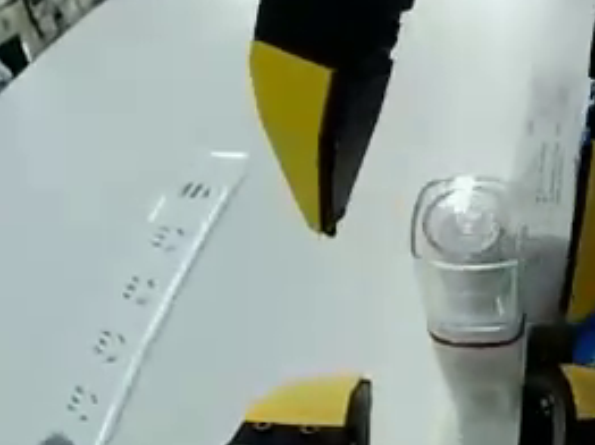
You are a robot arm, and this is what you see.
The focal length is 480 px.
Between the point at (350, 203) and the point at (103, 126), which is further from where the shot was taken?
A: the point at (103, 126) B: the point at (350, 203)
A

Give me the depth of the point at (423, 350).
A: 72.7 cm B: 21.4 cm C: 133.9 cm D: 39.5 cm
B

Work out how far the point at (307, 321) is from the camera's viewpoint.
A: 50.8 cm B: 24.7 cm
B

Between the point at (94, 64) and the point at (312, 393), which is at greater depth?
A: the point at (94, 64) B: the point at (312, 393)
A

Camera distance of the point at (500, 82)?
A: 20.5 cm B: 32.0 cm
B

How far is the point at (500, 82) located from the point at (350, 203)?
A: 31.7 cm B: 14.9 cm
B

